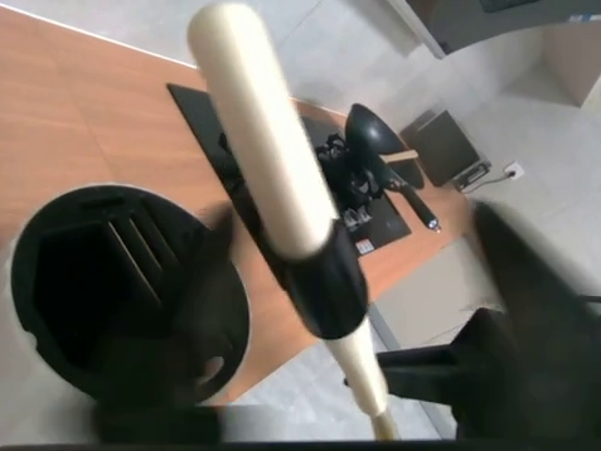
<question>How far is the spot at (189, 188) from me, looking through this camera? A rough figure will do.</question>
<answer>25 in</answer>
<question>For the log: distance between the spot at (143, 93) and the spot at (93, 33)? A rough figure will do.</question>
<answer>5 in</answer>
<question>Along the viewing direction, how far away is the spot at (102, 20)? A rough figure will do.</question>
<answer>26 in</answer>
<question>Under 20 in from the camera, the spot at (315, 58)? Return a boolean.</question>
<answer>False</answer>
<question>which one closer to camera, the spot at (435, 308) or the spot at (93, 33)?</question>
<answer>The spot at (93, 33)</answer>
